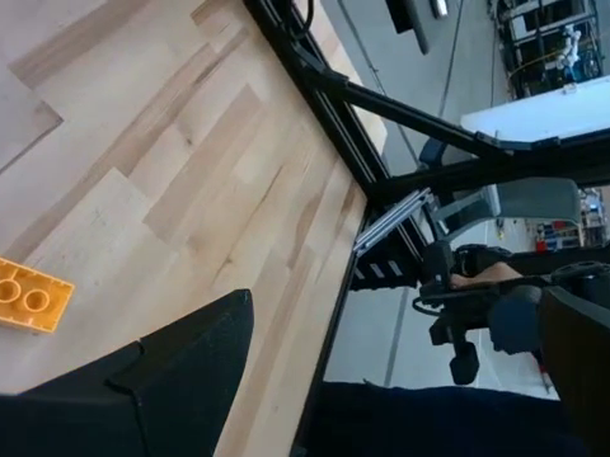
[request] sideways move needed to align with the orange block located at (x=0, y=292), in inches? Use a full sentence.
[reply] To line the gripper up with the orange block located at (x=0, y=292), it needs to move 8.4 in left.
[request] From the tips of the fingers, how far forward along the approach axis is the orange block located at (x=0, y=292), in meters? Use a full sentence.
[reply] The approach-axis offset between the TCP and the orange block located at (x=0, y=292) is 0.110 m.
